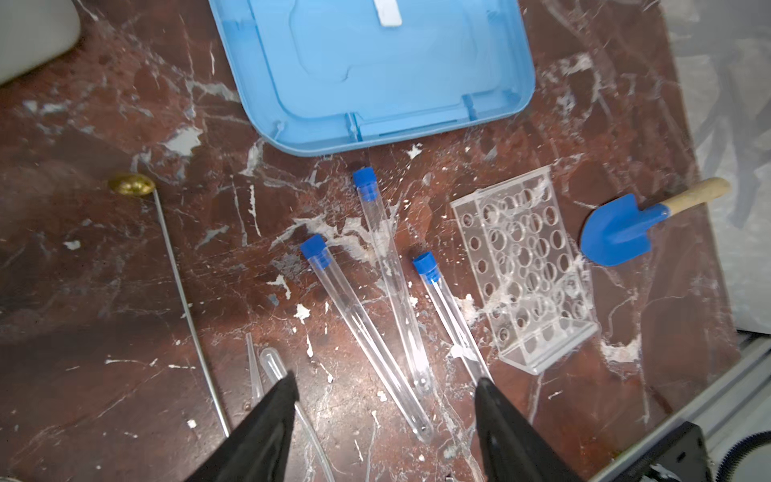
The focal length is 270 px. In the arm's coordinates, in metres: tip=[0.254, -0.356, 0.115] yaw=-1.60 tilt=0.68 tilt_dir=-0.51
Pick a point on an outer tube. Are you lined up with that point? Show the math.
Outer tube: pixel (365, 179)
Spot straight below the gripper: (330, 336)
Gap right in the picture ≈ 0.020 m
Gap up in the picture ≈ 0.103 m
Picture right, in the arm's axes = (cos(yaw), sin(yaw)) = (cos(-1.60), sin(-1.60)) = (-0.029, -1.000)
Picture up, in the arm's axes = (-sin(yaw), cos(yaw)) = (1.000, -0.029)
Move = gap right · picture right + gap up · picture up = 0.020 · (-0.029, -1.000) + 0.103 · (1.000, -0.029) = (0.102, -0.023) m
Goal = tip + move = (0.254, -0.356) + (0.102, -0.023) = (0.356, -0.379) m
Length of the move = √(0.102² + (-0.023)²) = 0.105 m
Lined up (within 0.02 m)? 0.105 ≥ 0.02, so no
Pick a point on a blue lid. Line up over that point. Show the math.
Blue lid: pixel (343, 82)
Spot straight below the gripper: (330, 336)
Gap right in the picture ≈ 0.003 m
Gap up in the picture ≈ 0.170 m
Picture right, in the arm's axes = (cos(yaw), sin(yaw)) = (cos(-1.60), sin(-1.60)) = (-0.029, -1.000)
Picture up, in the arm's axes = (-sin(yaw), cos(yaw)) = (1.000, -0.029)
Move = gap right · picture right + gap up · picture up = 0.003 · (-0.029, -1.000) + 0.170 · (1.000, -0.029) = (0.170, -0.008) m
Goal = tip + move = (0.254, -0.356) + (0.170, -0.008) = (0.424, -0.364) m
Length of the move = √(0.170² + (-0.008)²) = 0.170 m
Lined up before the move (within 0.02 m)? 0.170 ≥ 0.02, so no
